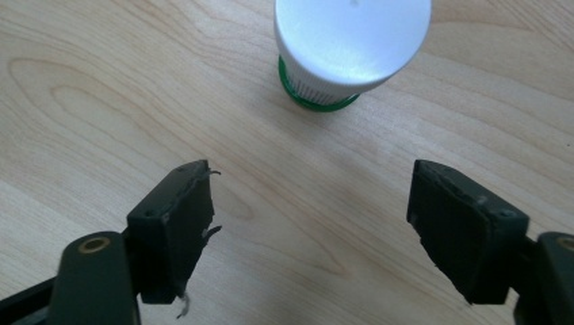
[request] Please report the distance between the lens and pixel column 559, row 57. Report lengths in centimetres.
[reply] roughly 12.9 cm
[request] The small white-capped bottle is less than 3 cm from camera, true? Reply YES or NO.
[reply] NO
[request] Are the camera and pixel column 351, row 132 separated by more than 25 cm? Reply YES or NO.
[reply] NO
